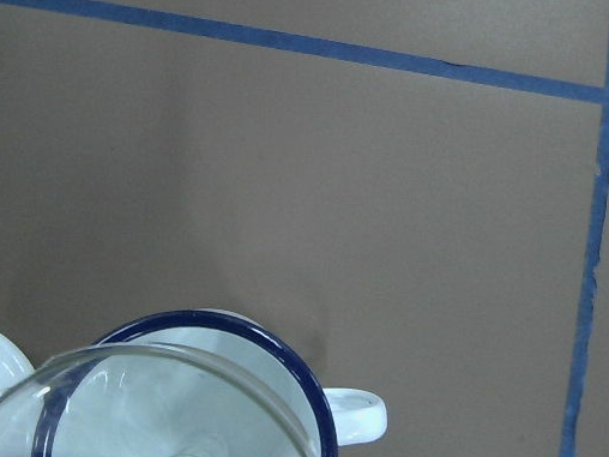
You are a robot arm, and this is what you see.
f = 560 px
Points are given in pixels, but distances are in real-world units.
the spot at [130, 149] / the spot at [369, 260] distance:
163 mm.
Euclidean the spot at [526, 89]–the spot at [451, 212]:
98 mm.
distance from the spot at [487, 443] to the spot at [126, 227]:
261 mm.
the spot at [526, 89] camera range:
373 mm.
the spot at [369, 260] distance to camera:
351 mm.
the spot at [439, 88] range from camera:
366 mm.
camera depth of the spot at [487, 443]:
349 mm.
